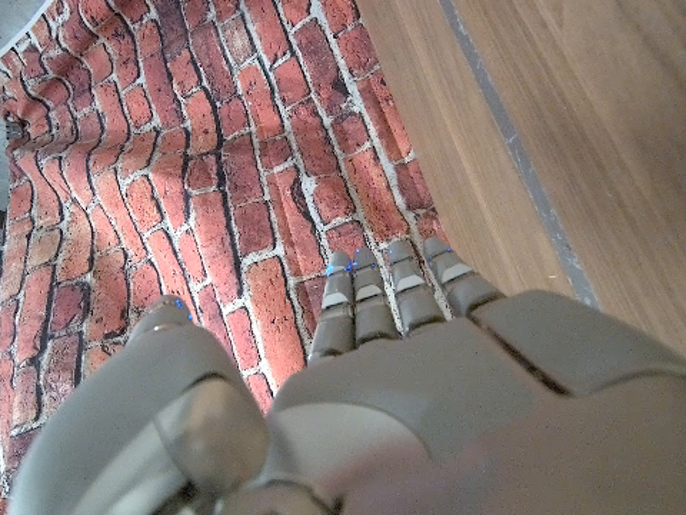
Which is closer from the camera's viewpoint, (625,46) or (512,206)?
(625,46)

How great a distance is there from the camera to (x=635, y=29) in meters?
0.136

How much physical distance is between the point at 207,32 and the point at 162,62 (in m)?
0.125

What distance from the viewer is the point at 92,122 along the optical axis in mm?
728

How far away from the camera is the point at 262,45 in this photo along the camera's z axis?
0.655 m

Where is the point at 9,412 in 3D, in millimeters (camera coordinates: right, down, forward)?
(-554, 236, 484)

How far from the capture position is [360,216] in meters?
0.510

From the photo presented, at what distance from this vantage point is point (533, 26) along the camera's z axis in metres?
0.189

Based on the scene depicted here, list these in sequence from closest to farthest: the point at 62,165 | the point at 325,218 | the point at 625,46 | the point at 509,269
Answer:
the point at 625,46
the point at 509,269
the point at 325,218
the point at 62,165

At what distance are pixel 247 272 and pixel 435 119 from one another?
32.3 cm

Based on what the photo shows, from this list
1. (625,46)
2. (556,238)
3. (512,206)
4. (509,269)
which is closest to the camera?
(625,46)

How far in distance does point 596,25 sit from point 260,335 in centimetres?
43.1

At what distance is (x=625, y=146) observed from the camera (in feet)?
0.514

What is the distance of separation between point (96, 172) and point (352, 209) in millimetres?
523

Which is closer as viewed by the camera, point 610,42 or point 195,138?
point 610,42

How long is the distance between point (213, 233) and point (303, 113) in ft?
0.940

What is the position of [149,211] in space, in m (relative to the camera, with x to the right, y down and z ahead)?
(-0.360, -0.079, 0.567)

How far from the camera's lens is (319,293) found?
47.6 cm

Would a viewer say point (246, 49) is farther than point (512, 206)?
Yes

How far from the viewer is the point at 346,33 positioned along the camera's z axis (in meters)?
0.623

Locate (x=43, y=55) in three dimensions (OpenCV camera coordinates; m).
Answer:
(-0.703, -0.435, 0.709)

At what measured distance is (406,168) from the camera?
1.802 ft

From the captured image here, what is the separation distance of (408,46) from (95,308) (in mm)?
639
